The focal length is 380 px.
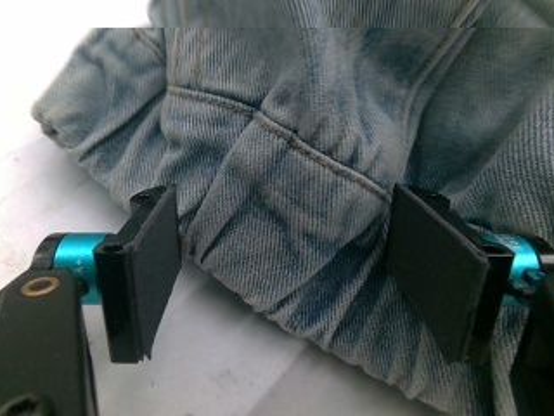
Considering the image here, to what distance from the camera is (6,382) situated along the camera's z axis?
0.146 feet

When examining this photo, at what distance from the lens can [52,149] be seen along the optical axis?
0.426 feet

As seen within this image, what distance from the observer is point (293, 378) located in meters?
0.105

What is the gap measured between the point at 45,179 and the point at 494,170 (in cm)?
13.2

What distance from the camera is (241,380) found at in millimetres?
101

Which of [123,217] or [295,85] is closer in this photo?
[295,85]

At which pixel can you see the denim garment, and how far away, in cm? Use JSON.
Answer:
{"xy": [369, 130], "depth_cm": 9.3}

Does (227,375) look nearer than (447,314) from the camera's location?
No

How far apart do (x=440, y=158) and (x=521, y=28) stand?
0.033 metres

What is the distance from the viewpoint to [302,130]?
0.100 m

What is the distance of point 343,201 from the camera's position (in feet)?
0.336

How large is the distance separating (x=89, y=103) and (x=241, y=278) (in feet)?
0.212

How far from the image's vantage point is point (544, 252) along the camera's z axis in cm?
7.7

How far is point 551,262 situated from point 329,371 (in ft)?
0.202

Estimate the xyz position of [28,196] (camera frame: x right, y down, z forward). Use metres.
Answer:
(-0.081, -0.004, 0.117)

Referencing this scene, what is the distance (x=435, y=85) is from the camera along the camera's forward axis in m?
0.097

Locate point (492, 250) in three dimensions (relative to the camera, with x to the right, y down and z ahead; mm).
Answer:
(39, 8, 70)
